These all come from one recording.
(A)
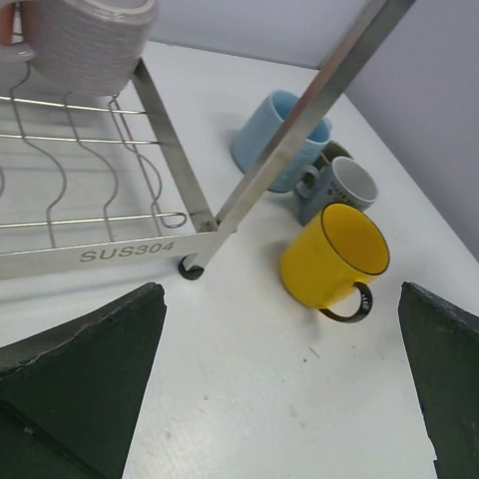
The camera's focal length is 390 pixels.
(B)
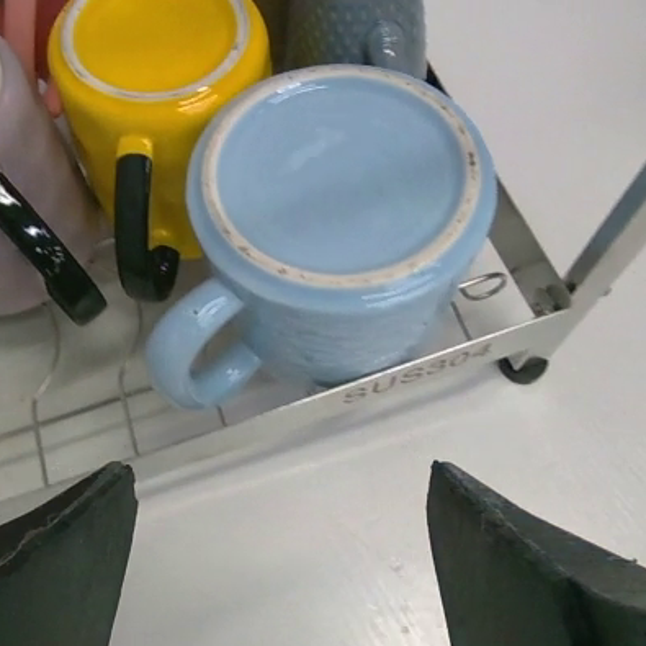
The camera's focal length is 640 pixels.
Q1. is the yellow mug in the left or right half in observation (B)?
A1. Left

